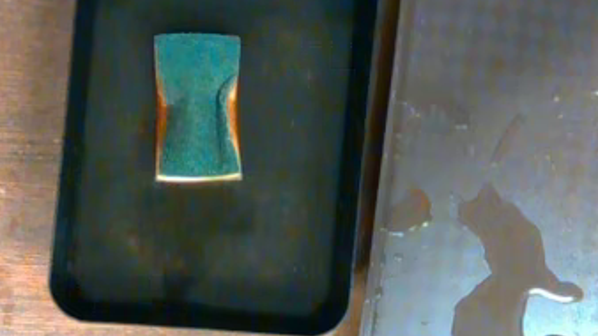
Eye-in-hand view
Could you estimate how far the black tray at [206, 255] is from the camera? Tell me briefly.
The black tray at [206, 255] is at a depth of 396 millimetres.
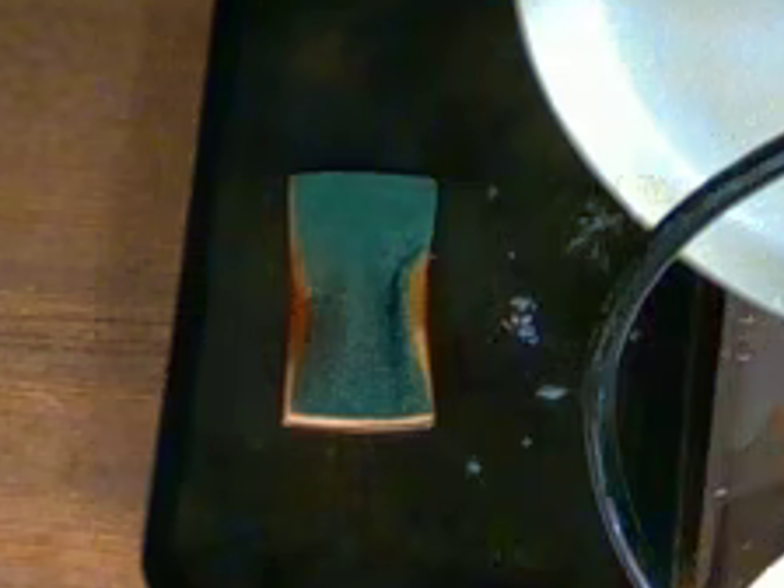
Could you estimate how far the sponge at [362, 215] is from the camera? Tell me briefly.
The sponge at [362, 215] is at a depth of 424 millimetres.
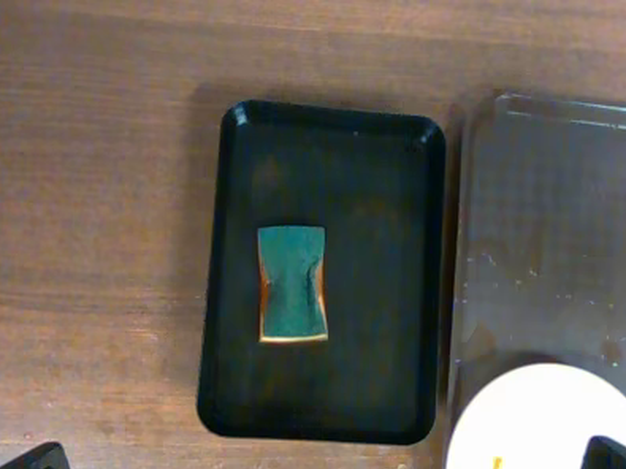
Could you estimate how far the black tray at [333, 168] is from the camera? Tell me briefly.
The black tray at [333, 168] is at a depth of 462 millimetres.
